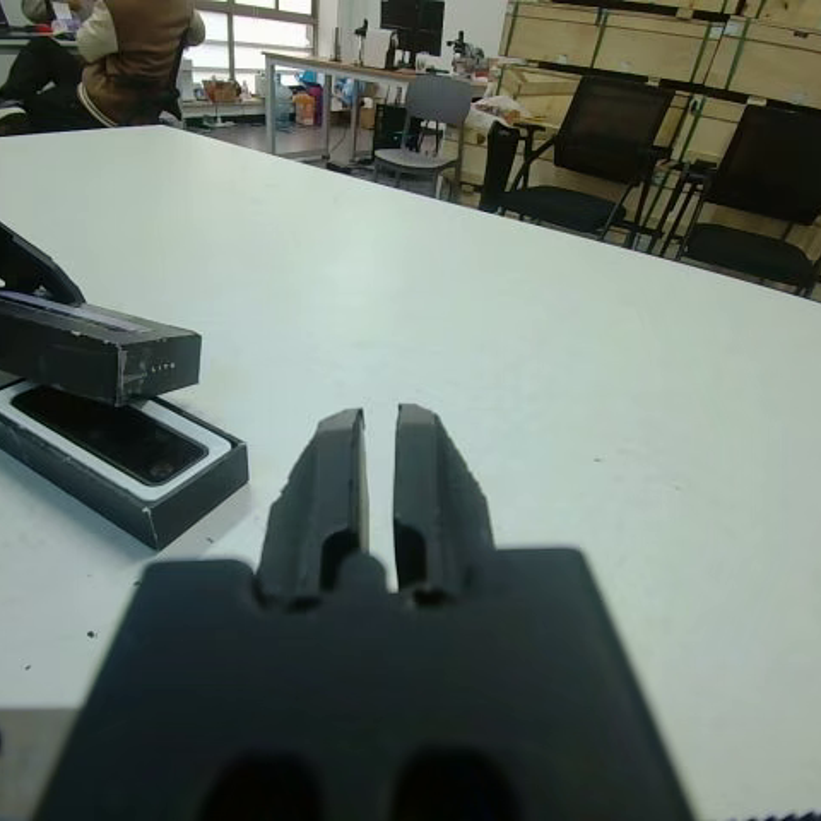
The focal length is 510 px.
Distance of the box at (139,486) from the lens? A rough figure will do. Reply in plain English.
It's roughly 18 cm from the lens.
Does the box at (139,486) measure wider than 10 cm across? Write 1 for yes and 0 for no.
0
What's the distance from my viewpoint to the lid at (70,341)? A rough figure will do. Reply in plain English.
Close to 20 cm.
